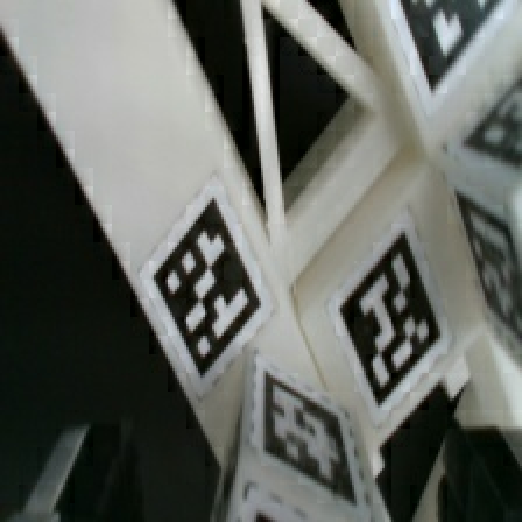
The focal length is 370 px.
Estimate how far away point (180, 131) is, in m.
0.09
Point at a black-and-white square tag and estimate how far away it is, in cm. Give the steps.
Pixel: (206, 285)
Opposite edges: (156, 309), (257, 266)
Size in the image = √((257 - 156)² + (309 - 266)²) = 110 px
Physical size ≈ 2.7 cm
Distance = focal length · physical size / size in the image = 370 · 2.7 / 110 = 9.1 cm
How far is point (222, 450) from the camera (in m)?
0.10
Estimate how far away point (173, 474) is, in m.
0.21
